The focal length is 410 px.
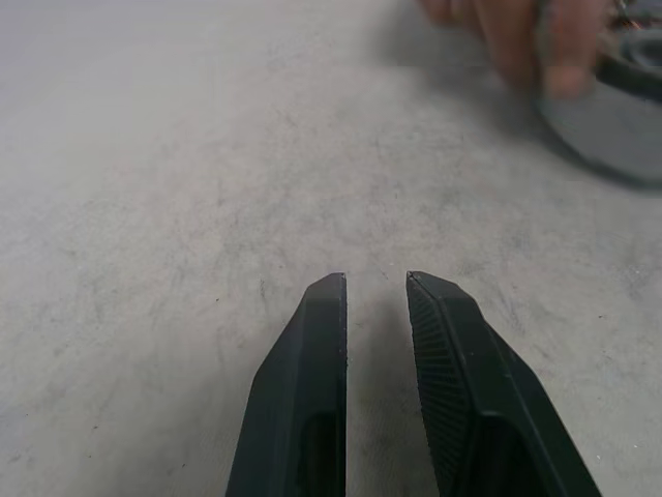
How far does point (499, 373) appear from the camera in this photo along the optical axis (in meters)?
0.06

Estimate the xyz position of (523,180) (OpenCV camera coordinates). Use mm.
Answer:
(60, -22, 126)

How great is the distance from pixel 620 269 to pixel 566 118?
2.12 inches

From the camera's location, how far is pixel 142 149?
164 millimetres

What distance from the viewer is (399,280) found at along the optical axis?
4.28 inches

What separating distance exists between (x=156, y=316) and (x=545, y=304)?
0.329 feet

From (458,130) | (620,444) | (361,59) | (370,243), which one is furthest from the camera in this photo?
(361,59)

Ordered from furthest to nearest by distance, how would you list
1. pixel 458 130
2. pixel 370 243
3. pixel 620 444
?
1. pixel 458 130
2. pixel 370 243
3. pixel 620 444

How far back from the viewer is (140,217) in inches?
5.41

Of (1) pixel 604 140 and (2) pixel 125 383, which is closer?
(2) pixel 125 383

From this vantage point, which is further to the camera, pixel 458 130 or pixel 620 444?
pixel 458 130

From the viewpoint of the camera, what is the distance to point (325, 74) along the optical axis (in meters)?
0.18

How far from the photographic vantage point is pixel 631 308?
0.10 metres

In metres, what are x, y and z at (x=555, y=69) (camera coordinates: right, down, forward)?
(0.064, -0.052, 0.116)

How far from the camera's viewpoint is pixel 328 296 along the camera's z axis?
8.8 cm

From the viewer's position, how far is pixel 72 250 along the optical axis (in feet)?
0.43

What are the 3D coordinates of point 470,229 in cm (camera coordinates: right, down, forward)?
(4.0, -0.6, 11.7)

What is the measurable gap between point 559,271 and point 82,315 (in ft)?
0.42

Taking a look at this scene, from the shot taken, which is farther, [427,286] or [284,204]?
[284,204]

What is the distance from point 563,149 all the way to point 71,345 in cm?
15.7

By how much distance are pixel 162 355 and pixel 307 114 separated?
108mm

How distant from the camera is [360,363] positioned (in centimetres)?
9.1

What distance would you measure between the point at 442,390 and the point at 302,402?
0.95 inches
